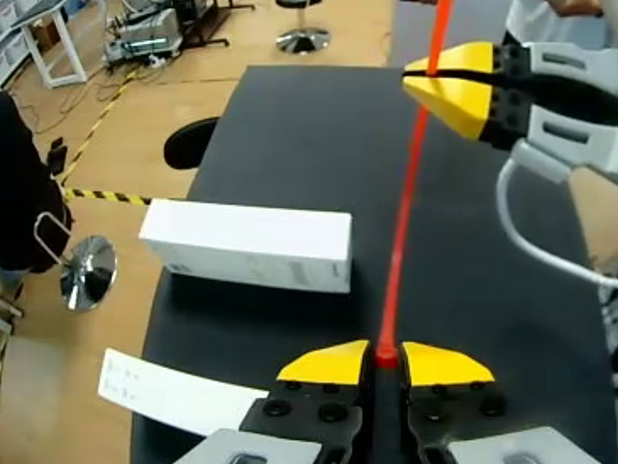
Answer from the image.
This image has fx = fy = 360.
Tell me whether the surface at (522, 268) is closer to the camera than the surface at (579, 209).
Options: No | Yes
Yes
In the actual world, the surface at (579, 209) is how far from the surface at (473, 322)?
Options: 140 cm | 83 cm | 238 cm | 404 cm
140 cm
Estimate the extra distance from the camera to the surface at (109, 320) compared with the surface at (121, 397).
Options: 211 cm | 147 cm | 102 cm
102 cm
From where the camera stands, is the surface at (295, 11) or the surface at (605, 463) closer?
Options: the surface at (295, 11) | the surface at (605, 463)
the surface at (605, 463)
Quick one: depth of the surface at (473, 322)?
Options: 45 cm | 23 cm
45 cm
